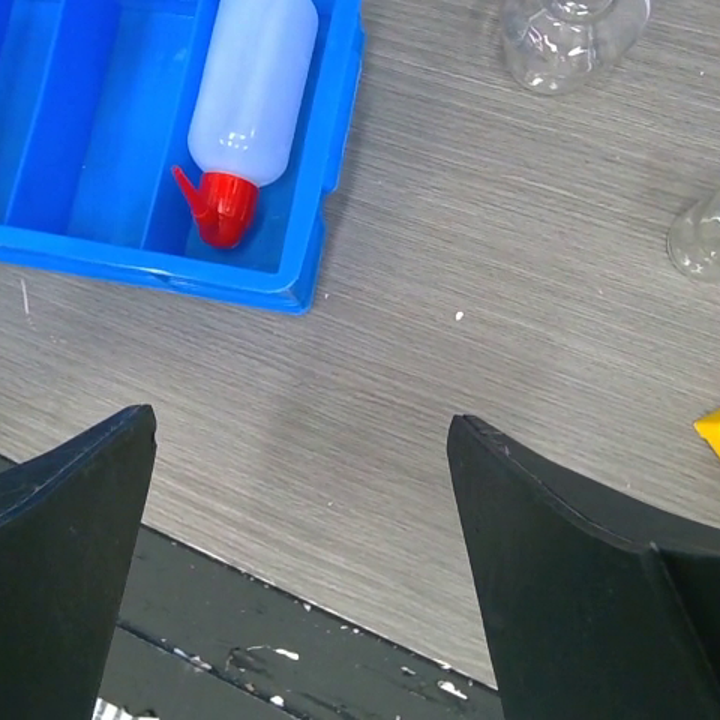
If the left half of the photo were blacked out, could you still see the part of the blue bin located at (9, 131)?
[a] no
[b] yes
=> a
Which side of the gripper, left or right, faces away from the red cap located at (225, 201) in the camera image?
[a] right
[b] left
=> a
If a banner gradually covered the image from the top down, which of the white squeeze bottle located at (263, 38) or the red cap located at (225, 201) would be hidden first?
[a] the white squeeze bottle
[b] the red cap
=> a
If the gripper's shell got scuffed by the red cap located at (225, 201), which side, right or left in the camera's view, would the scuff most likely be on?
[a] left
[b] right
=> a
